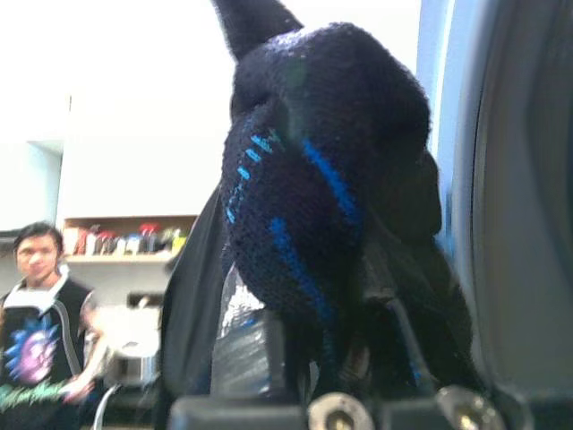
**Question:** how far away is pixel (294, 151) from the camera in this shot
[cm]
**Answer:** Somewhere near 5.5cm.

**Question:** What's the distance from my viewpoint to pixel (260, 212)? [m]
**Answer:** Roughly 0.055m.

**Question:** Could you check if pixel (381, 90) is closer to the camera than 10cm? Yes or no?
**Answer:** yes

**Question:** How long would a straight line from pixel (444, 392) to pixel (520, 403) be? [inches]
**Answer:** ~0.5in

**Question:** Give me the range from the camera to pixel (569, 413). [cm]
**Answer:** It's 6.2cm away.

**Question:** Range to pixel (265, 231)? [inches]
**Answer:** That's 2.2in.

